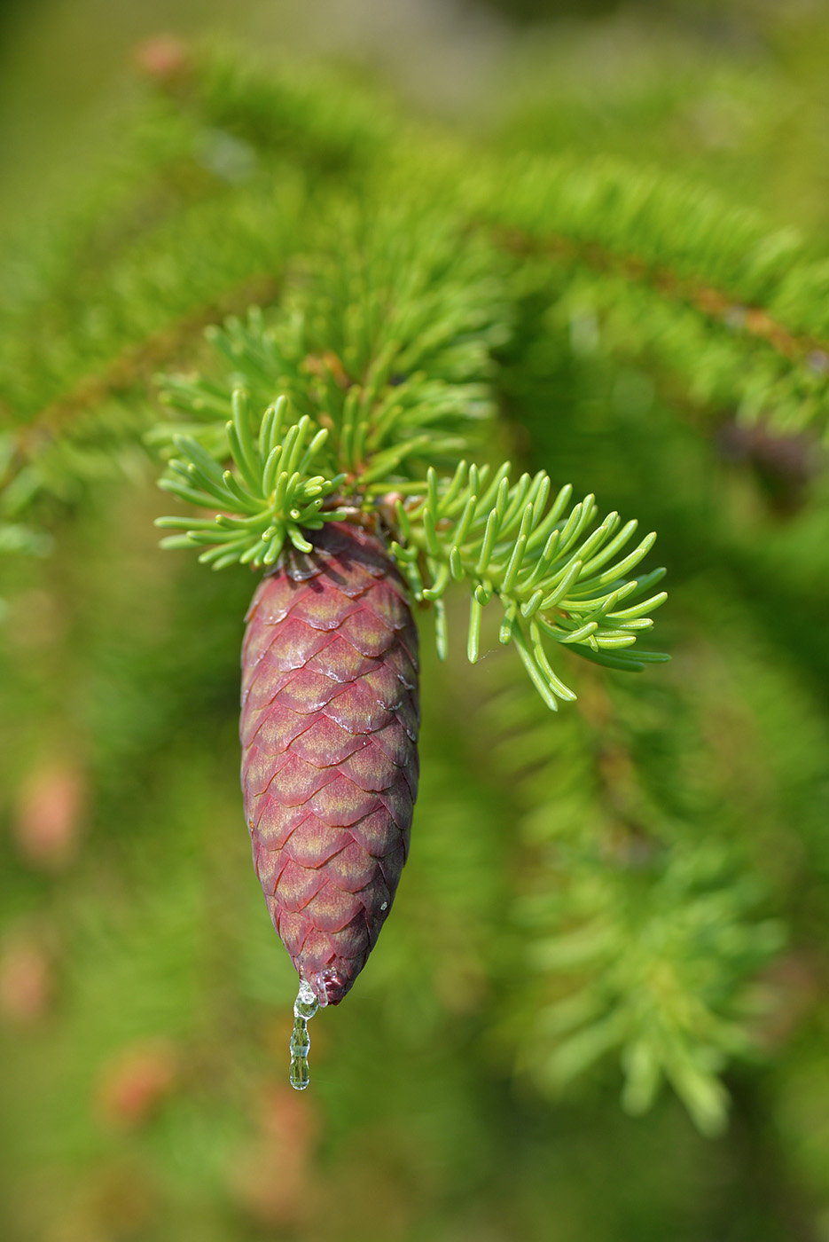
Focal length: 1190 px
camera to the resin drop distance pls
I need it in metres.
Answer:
0.111m
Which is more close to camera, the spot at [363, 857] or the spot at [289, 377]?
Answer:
the spot at [363, 857]
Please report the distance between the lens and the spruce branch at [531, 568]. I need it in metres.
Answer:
0.110m
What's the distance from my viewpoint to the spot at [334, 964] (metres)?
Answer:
0.100m
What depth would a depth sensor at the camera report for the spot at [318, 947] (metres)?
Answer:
0.100m
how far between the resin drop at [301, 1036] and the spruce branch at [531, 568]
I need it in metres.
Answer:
0.048m
